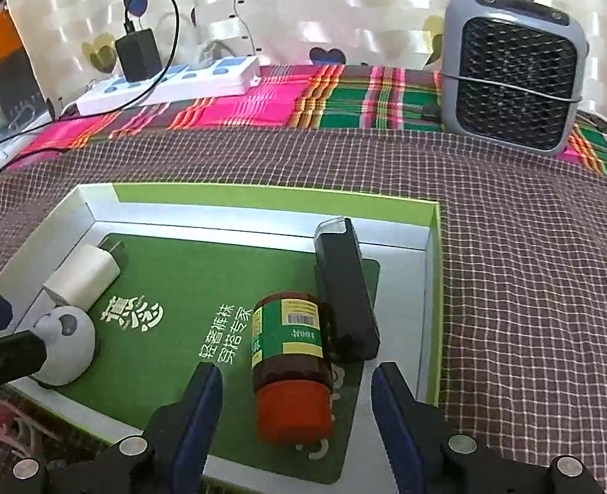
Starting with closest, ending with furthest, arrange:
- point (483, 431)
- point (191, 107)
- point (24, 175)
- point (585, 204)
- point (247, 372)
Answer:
point (483, 431) → point (247, 372) → point (585, 204) → point (24, 175) → point (191, 107)

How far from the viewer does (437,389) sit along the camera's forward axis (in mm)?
113

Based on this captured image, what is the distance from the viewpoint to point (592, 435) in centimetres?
11.7

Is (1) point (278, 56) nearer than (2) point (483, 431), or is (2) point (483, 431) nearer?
(2) point (483, 431)

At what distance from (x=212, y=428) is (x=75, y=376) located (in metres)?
0.109

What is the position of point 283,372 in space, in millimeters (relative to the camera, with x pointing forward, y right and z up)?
(127, -7, -44)

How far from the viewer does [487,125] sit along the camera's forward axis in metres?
0.262

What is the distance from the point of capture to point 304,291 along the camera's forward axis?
0.188 metres

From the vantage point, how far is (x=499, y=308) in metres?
0.174

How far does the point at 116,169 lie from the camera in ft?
1.001

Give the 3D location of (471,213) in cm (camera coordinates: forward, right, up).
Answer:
(23.0, 11.0, 2.3)

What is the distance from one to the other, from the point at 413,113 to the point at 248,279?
24.5cm

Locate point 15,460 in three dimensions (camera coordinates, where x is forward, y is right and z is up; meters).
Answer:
(0.127, -0.148, -0.106)

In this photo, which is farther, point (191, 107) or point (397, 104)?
point (191, 107)

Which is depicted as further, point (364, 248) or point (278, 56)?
point (278, 56)

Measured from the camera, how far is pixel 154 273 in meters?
0.208

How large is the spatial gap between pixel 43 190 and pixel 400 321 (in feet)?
1.097

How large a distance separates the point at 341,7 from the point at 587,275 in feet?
1.258

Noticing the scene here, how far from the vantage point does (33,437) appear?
127 mm

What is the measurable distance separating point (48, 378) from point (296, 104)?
317mm

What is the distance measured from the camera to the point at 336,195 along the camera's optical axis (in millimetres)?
191

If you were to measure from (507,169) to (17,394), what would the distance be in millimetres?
358

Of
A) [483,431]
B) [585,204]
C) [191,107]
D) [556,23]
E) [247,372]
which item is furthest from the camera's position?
[191,107]
